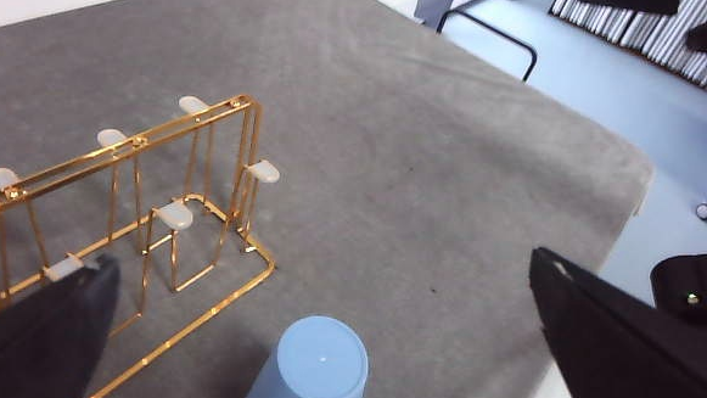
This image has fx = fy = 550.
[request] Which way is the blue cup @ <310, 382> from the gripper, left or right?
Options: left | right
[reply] left
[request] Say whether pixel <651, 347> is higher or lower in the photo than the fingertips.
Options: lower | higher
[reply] lower
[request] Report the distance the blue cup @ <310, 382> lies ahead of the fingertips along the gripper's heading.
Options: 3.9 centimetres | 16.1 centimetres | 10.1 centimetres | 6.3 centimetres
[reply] 16.1 centimetres
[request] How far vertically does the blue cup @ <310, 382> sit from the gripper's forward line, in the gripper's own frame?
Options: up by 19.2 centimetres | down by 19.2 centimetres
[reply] down by 19.2 centimetres
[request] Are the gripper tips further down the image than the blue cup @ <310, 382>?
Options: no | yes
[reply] no
